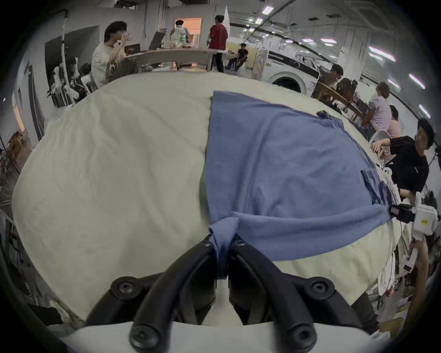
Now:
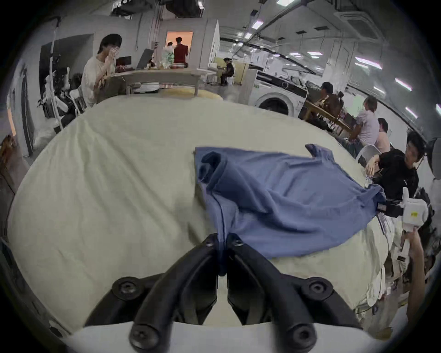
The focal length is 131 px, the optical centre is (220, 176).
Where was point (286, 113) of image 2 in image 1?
[299, 91]
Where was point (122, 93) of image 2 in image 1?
[134, 72]
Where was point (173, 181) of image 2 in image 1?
[187, 119]
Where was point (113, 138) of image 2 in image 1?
[129, 98]
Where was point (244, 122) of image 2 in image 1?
[256, 90]
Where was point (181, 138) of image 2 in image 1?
[195, 94]
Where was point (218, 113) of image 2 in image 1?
[231, 82]
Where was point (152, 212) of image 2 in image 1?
[165, 139]
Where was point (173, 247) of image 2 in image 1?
[182, 166]
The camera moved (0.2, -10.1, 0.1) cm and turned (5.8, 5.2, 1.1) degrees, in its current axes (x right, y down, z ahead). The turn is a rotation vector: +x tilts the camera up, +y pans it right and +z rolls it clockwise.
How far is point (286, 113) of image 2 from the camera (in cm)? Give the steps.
Match in image 1: (299, 91)
Lens distortion: too large to triangulate
Estimated depth ≈ 117.6 cm
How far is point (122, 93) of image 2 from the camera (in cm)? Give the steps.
Match in image 1: (134, 72)
Lens distortion: too large to triangulate
Estimated depth ≈ 91.8 cm
